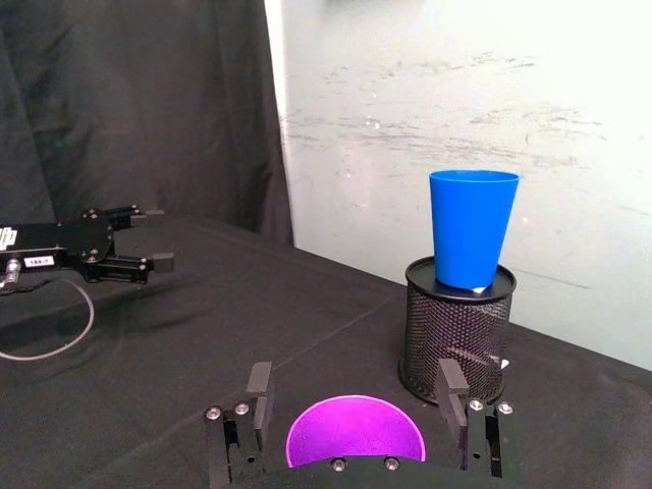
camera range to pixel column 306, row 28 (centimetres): 92
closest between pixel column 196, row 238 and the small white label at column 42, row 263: small white label at column 42, row 263
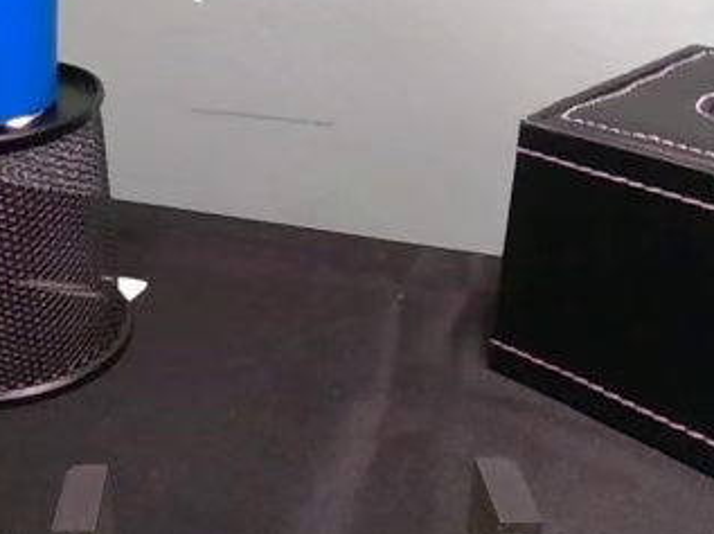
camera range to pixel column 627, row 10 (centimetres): 60
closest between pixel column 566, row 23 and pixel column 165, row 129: pixel column 566, row 23
